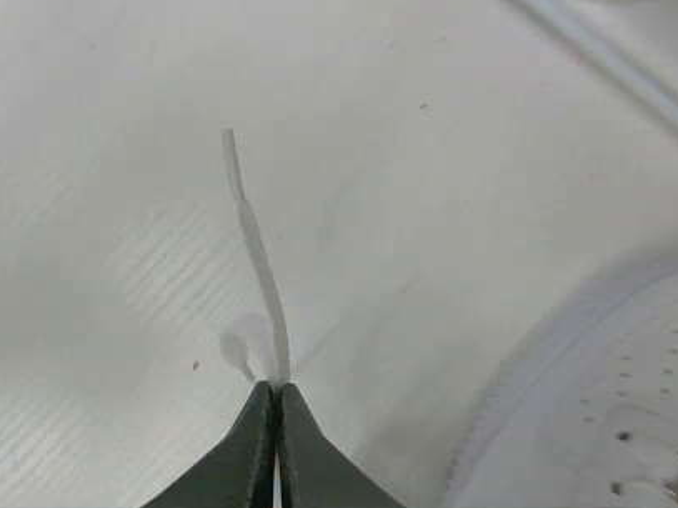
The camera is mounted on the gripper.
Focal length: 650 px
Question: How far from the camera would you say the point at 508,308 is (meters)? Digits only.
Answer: 0.256

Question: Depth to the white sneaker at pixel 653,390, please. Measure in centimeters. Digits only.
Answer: 19.3

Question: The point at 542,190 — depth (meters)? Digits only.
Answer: 0.265

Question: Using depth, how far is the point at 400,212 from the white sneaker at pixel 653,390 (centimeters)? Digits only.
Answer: 11.1

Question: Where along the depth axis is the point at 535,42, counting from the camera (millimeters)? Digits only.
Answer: 276

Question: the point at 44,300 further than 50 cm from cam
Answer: No.

